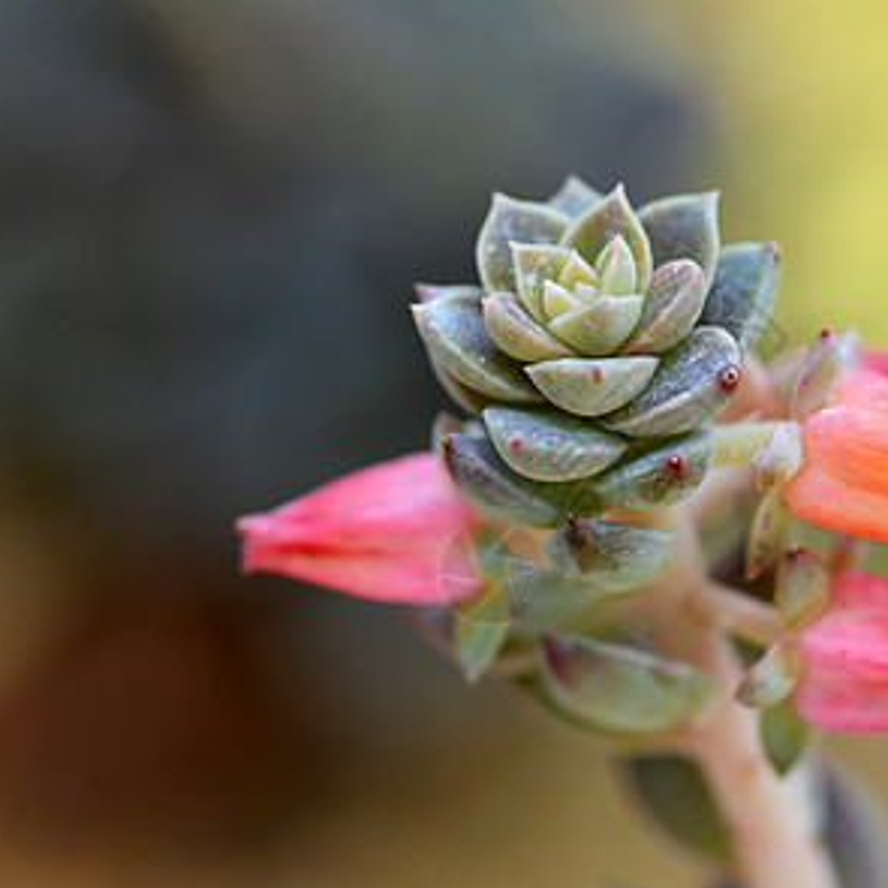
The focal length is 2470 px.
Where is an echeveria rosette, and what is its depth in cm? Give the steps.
Pixel: (594, 350)
Edge pixels: (471, 498), (714, 194)
Apparent size = sqrt((714 - 471)**2 + (498 - 194)**2) = 389 px
Physical size ~ 1.8 cm
Depth = focal length * physical size / apparent size = 2470 * 1.8 / 389 = 11.4 cm
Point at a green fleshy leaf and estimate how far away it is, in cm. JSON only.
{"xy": [621, 684], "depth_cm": 12.2}
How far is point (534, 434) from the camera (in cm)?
11.0
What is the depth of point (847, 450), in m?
0.115
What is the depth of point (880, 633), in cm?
11.9
